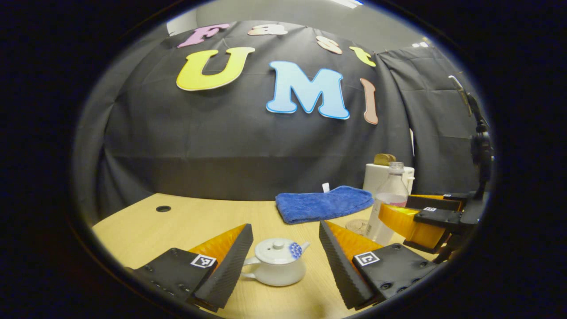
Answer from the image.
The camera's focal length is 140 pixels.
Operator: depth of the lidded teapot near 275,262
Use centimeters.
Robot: 13.2 centimeters.
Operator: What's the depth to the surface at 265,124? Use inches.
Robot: 20.1 inches.
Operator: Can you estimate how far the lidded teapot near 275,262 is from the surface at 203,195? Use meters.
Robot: 0.480 meters.
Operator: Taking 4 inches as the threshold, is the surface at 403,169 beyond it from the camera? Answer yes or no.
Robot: Yes.
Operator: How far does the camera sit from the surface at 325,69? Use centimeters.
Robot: 53.9 centimeters.
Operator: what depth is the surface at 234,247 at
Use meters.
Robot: 0.090 meters.
